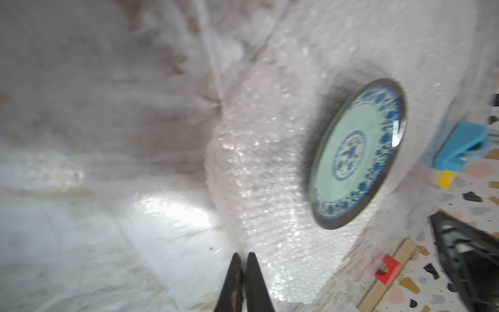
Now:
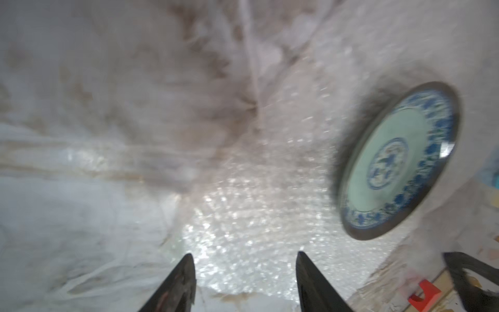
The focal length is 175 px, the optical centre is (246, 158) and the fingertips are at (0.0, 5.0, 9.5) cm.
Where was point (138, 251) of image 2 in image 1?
[95, 276]
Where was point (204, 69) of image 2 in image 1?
[157, 65]
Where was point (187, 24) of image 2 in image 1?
[132, 13]
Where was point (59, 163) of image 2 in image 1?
out of view
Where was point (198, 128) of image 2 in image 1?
[156, 131]
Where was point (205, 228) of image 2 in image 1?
[175, 239]
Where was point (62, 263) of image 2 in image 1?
out of view
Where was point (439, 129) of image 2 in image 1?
[390, 120]
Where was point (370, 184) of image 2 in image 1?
[336, 176]
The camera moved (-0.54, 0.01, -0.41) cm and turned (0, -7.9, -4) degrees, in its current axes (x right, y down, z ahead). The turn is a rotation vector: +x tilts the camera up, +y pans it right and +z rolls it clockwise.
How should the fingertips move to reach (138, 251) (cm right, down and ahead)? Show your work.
Same point in image 1: (95, 276)
Lens distortion: small
With the camera's turn undone = (95, 276) rotated by (0, 7.9, 4) degrees = (126, 255)
Disparity in x = 126 - 138 = -12 px
Pixels from centre = 126 - 246 = -120 px
Depth = (focal length * move right - pixels from centre * move ahead) / disparity = (175 * (-0.54) - (-120) * (-0.41)) / (-12) = (-94.5 - 49.2) / (-12) = -143.7 / (-12) = 12.0 cm
Right of the camera ~ -7.5 cm
Down from the camera ~ 6.0 cm
From the fingertips = (right, down, depth) - fingertips = (-7.5, 6.0, 12.0) - (0.0, 5.0, 9.5) = (-7.5, 1.0, 2.5) cm
Is that point where the fingertips would close? no
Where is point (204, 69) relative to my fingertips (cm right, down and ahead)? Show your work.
Same point in image 1: (157, 65)
Lens distortion: small, but non-square pixels can throw off triangulation
Depth ~ 9.6 cm
Right of the camera ~ -2.3 cm
Down from the camera ~ -4.6 cm
From the fingertips = (right, down, depth) - fingertips = (-2.3, -4.6, 9.6) - (0.0, 5.0, 9.5) = (-2.3, -9.6, 0.1) cm
Is that point where the fingertips would close? no
